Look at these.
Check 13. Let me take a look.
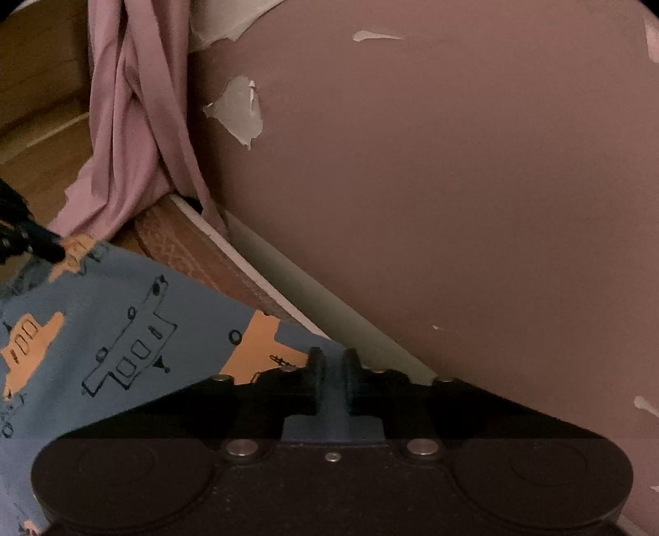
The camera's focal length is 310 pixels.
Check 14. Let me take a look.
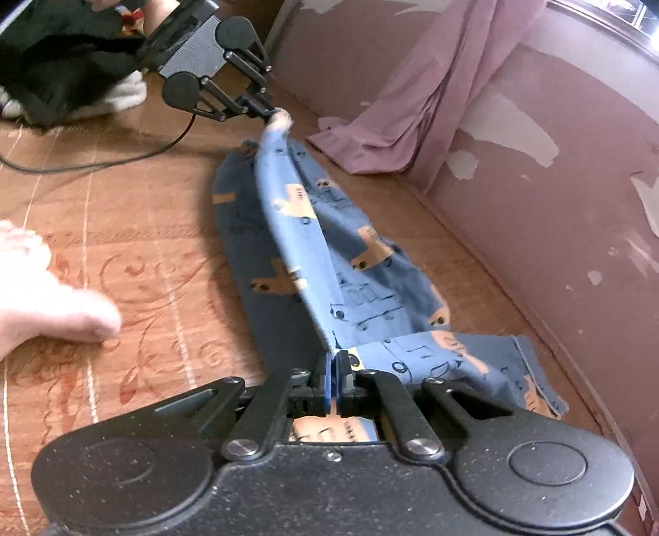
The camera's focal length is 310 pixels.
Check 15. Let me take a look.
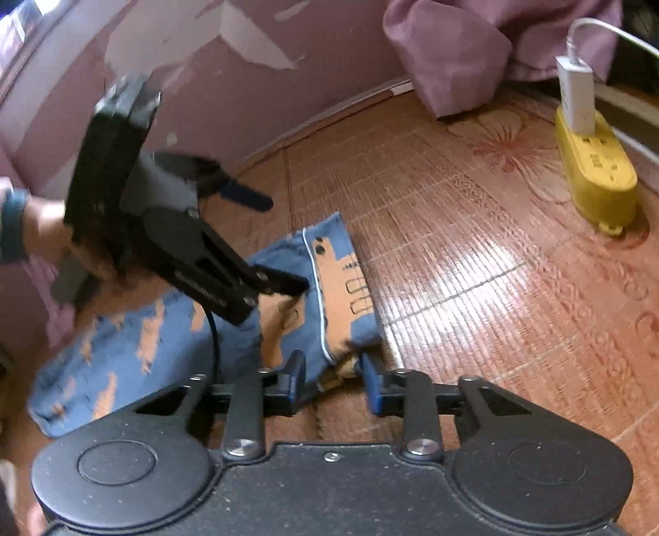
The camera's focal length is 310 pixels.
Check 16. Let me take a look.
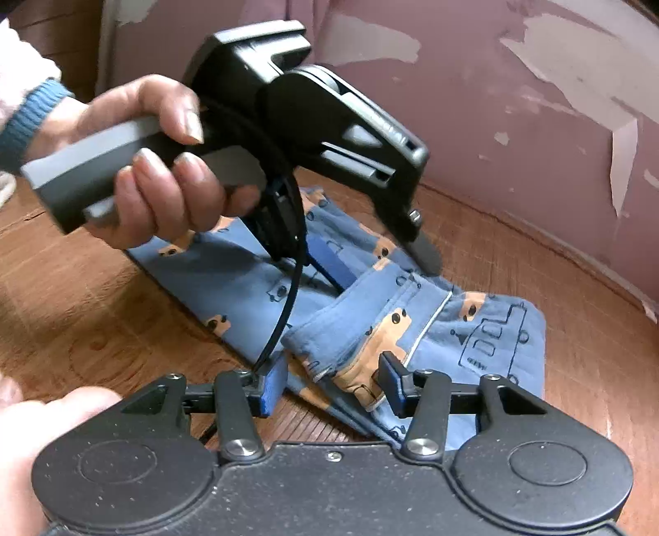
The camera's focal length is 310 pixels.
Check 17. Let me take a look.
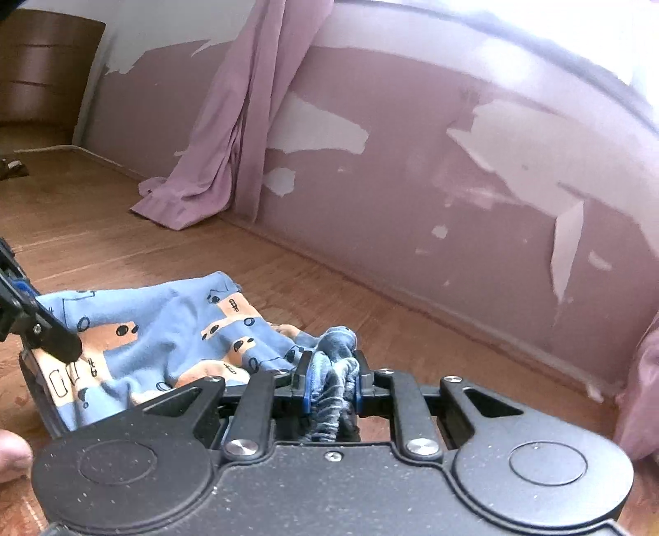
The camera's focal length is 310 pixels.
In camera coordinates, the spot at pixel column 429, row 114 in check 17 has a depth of 19.6 inches.
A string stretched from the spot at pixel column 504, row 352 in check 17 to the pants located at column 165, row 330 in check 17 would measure 20.2 inches.
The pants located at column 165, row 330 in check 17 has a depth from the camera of 7.8 inches.
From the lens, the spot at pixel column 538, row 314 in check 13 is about 4.6 inches away.
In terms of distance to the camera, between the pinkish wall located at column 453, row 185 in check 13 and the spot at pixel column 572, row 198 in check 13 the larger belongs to the pinkish wall located at column 453, row 185 in check 13.
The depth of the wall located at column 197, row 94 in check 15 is 17.8 inches.
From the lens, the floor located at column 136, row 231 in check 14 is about 8.2 inches away.
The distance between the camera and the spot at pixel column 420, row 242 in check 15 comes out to 8.2 inches.
